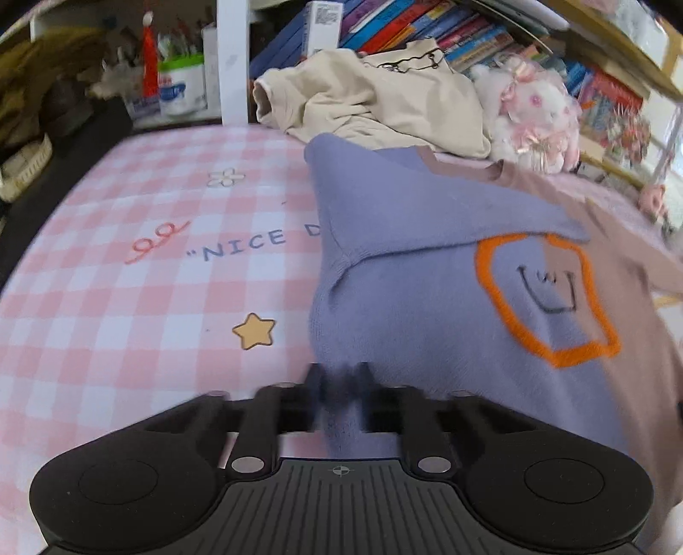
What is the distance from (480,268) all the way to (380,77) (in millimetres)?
302

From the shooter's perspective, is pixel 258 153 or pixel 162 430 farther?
pixel 258 153

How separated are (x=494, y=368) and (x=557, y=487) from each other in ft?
0.418

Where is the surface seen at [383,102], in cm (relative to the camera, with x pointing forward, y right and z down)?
(34.6, 5.2, -24.1)

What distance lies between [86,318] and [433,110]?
446 millimetres

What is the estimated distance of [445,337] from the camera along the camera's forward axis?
0.175 meters

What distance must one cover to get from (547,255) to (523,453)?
243mm

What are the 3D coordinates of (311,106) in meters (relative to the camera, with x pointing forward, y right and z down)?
(0.338, -0.038, -0.229)

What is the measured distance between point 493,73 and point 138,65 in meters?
0.618

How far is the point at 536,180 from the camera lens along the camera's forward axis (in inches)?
13.51

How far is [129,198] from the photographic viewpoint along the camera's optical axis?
26.1 centimetres

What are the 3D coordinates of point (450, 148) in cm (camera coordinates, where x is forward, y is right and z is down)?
(37.5, 14.3, -19.4)

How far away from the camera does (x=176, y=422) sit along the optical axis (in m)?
0.075

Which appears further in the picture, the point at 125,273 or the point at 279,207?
the point at 279,207

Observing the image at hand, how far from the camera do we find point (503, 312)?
190 mm

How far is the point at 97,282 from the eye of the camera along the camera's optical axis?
19.0 cm

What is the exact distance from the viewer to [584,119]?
440 mm

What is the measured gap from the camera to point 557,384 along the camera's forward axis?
0.157 metres

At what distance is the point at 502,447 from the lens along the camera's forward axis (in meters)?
0.061

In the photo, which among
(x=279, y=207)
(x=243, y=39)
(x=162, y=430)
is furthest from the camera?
(x=243, y=39)

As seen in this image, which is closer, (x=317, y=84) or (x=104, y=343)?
(x=104, y=343)

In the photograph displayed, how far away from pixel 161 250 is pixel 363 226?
0.510 ft

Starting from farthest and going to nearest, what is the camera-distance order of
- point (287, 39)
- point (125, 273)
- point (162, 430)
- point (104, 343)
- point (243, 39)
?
point (287, 39) > point (243, 39) > point (125, 273) > point (104, 343) > point (162, 430)
